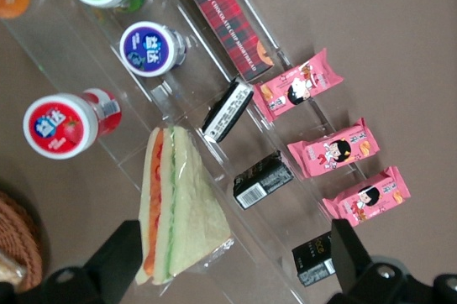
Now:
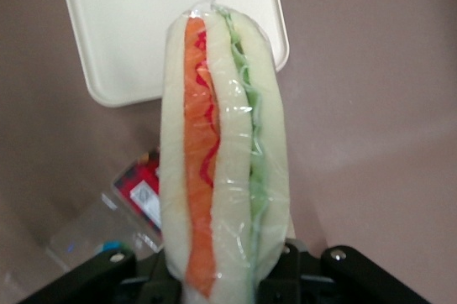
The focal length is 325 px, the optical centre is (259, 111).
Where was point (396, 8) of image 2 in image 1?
out of view
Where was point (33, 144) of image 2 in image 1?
out of view
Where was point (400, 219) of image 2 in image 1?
[383, 38]
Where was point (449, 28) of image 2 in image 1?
out of view
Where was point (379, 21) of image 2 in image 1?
out of view
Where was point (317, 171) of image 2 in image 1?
out of view
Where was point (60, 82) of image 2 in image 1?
out of view
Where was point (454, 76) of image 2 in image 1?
out of view
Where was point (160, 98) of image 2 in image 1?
out of view
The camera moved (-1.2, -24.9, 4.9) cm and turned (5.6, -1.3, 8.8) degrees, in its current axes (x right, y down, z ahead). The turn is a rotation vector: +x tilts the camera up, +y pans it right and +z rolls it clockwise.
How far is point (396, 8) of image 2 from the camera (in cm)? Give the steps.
Same point in image 1: out of view, so can't triangulate
Depth ≈ 44.0 cm
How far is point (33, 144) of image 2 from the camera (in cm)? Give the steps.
Same point in image 1: out of view, so can't triangulate
Depth ≈ 42.4 cm
